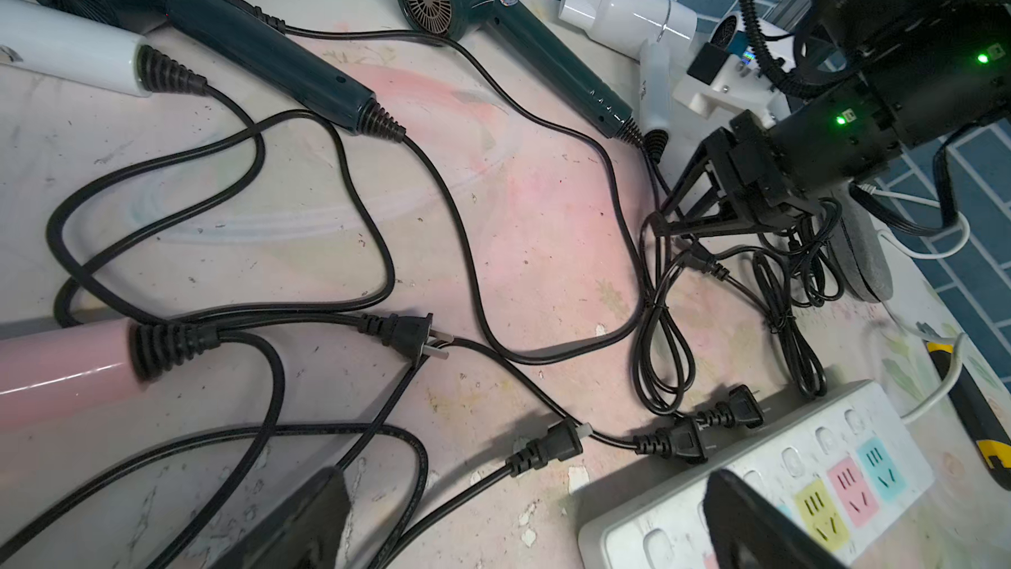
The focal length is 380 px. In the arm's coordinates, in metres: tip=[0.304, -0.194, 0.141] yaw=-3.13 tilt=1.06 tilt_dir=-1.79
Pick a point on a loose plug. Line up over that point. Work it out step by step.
Loose plug: at (548, 445)
Spot straight below the gripper: (436, 488)
Gap right in the image ≈ 0.055 m
Gap up in the image ≈ 0.018 m
Image right, in the arm's axes = (cos(yaw), sin(yaw)) = (cos(-3.13), sin(-3.13)) = (-1.000, -0.012)
Image up, in the arm's axes = (-sin(yaw), cos(yaw)) = (0.012, -1.000)
Move = gap right × image right + gap up × image up = 0.055 × (-1.000, -0.012) + 0.018 × (0.012, -1.000) = (-0.055, -0.019) m
New position = tip + move = (0.304, -0.194) + (-0.055, -0.019) = (0.249, -0.213) m
Length of the move = √((-0.055)² + (-0.019)²) = 0.058 m
Lined up to begin with (within 0.02 m)? 0.058 ≥ 0.02, so no
